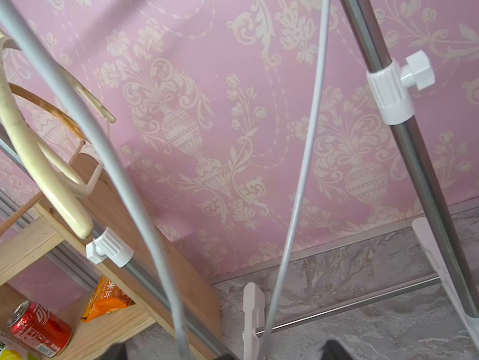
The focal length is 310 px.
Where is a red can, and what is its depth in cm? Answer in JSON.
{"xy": [42, 331], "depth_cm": 62.4}
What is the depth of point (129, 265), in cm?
42.2
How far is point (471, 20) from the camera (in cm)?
44.5
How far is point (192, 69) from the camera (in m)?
0.567
